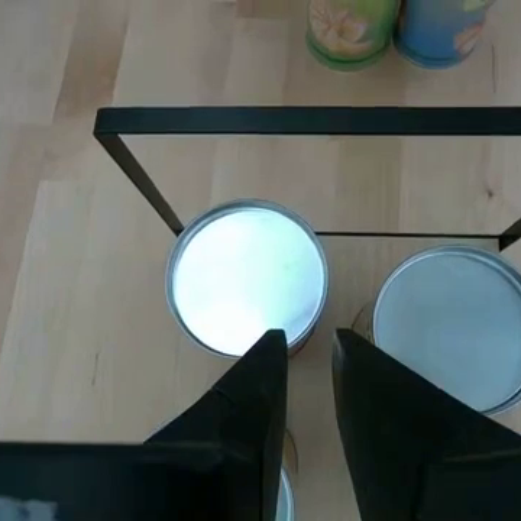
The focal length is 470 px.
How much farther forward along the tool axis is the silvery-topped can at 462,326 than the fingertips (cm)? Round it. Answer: about 7 cm
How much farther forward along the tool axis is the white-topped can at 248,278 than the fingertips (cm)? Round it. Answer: about 9 cm
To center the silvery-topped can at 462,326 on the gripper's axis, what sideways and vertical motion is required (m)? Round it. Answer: right 0.07 m; down 0.03 m
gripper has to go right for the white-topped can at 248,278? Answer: no
